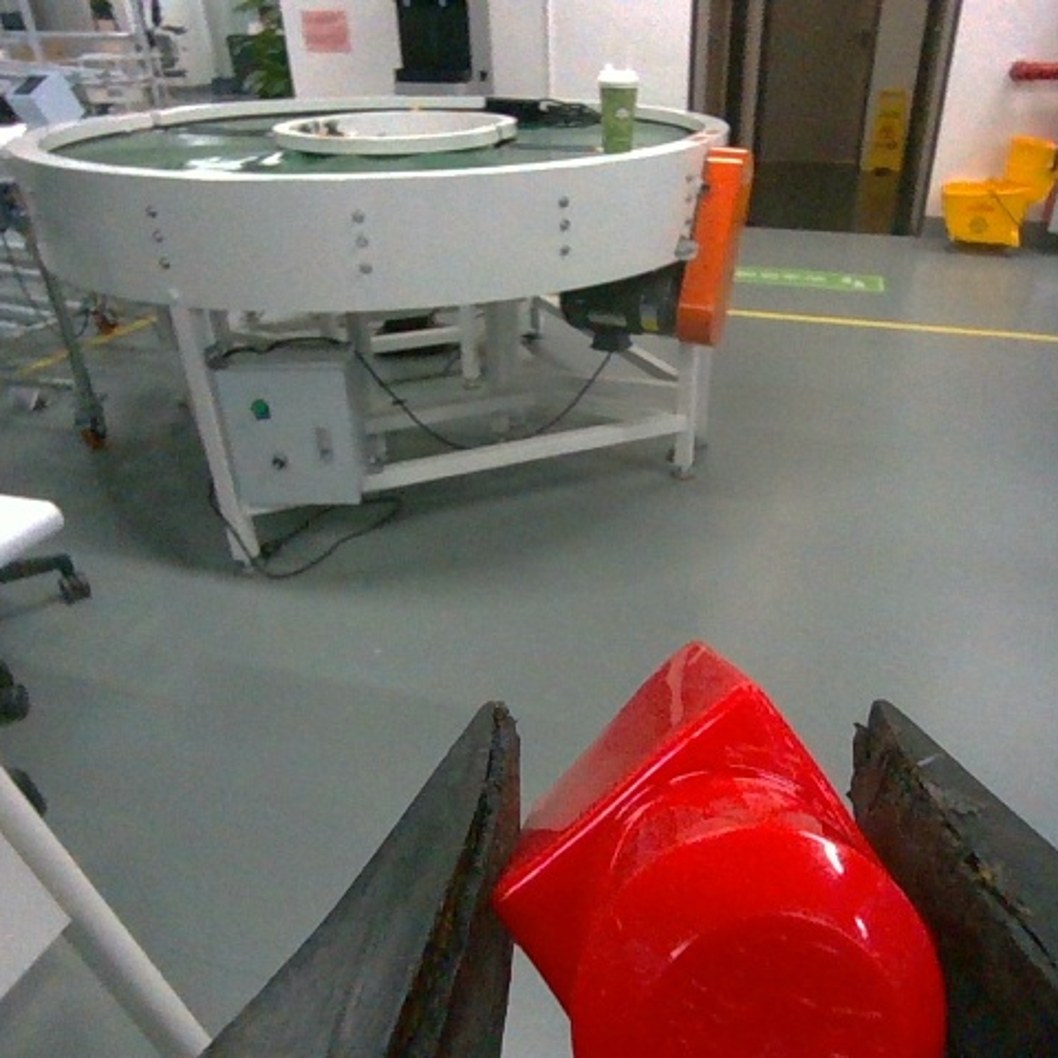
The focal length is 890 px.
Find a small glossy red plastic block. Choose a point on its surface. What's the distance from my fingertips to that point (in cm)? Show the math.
Where the fingertips would meet: pixel (683, 752), depth ≈ 10.1 cm
Small glossy red plastic block: pixel (697, 898), depth ≈ 6.6 cm
Forward = object depth − fingertip depth = 6.6 − 10.1 = -3.5 cm
Right of the fingertips ≈ -0.2 cm
Down from the fingertips ≈ 0.3 cm
Distance = √(forward² + right² + down²) = √((-3.5)² + (-0.2)² + 0.3²) = 3.5 cm
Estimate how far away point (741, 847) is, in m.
0.067
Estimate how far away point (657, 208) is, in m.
1.859
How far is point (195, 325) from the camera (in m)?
1.698
